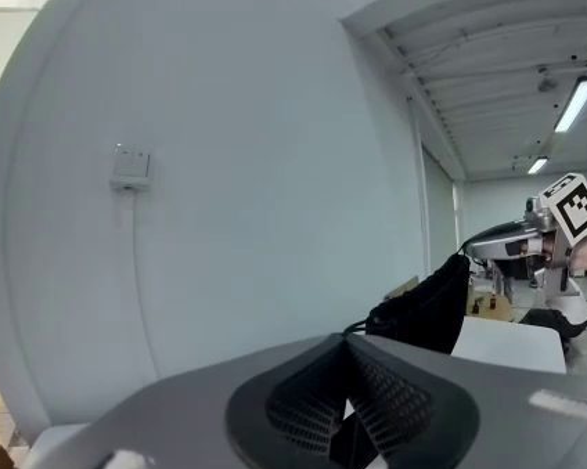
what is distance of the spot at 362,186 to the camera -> 39 inches
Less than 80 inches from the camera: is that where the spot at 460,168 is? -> no
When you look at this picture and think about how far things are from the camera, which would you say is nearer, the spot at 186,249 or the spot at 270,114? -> the spot at 186,249
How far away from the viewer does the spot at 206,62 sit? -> 20 inches
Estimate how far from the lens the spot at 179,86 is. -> 19 inches
